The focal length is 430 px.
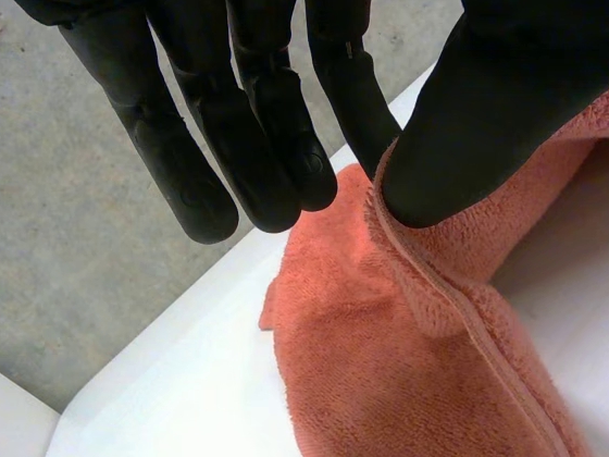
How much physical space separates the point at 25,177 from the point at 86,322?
21.5 centimetres

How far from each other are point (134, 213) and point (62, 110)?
0.163 metres

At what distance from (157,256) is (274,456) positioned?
1.523ft

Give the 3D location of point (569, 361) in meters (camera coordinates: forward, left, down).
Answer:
(0.165, -0.106, 0.054)

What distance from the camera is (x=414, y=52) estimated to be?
29.11 inches

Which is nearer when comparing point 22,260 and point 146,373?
point 146,373

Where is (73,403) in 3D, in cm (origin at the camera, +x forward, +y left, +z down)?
(60.2, 32.3, 24.5)

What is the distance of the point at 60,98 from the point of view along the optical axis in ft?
1.897

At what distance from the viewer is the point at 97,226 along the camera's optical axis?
0.613m

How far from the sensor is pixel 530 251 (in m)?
0.227

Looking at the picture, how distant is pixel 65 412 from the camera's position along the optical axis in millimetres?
590

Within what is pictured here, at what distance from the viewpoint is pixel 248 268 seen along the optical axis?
530 millimetres

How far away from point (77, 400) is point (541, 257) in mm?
617

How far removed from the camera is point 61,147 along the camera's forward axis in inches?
23.08

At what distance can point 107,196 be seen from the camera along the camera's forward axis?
2.007 feet

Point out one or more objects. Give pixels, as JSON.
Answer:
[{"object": "towel", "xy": [408, 385]}]

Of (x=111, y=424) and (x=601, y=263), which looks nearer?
(x=601, y=263)

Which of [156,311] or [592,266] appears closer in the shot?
[592,266]
